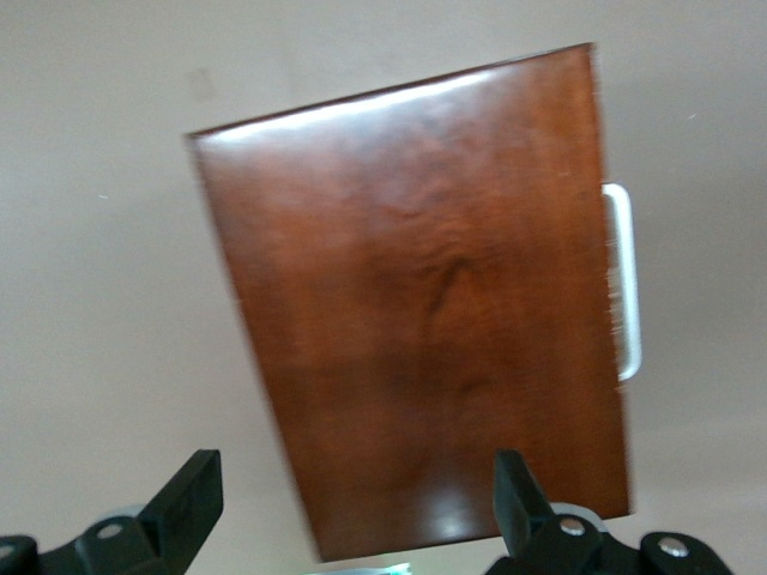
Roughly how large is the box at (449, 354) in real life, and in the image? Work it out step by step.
Physical size ≈ 34.2 cm
Edge pixels: (389, 88), (491, 536)
Size in the image = sqrt((491 - 389)^2 + (536 - 88)^2) = 459 px
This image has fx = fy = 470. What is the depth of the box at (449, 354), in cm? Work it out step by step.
Depth = focal length * physical size / size in the image = 470 * 34.2 / 459 = 35.0 cm
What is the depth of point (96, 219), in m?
0.52
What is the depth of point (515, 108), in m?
0.28
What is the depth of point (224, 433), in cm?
59.1
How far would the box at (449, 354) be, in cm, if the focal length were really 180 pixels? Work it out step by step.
Depth = focal length * physical size / size in the image = 180 * 34.2 / 459 = 13.4 cm
